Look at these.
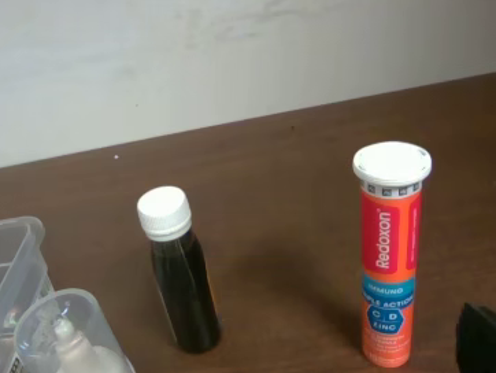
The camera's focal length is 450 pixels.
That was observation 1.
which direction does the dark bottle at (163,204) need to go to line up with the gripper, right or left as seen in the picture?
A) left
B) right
B
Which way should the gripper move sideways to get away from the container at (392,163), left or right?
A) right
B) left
B
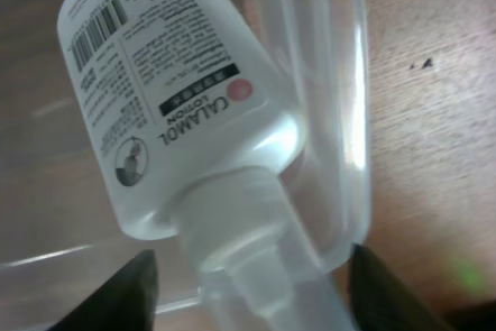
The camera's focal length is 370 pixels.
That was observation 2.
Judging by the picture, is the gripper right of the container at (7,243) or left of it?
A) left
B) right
B
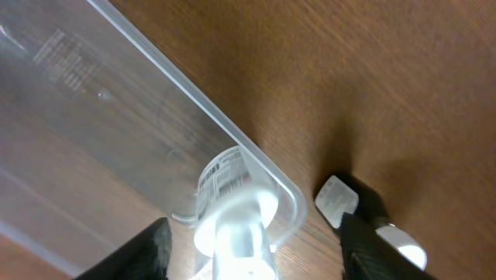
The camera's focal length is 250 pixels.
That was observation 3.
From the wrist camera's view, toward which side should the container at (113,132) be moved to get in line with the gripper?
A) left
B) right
B
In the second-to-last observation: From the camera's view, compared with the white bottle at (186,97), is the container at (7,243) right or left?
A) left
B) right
A
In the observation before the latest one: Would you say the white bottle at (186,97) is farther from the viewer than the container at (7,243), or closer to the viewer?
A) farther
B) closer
B
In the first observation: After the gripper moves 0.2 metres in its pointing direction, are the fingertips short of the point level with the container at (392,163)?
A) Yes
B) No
B
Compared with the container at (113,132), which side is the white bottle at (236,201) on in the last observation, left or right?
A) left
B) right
B
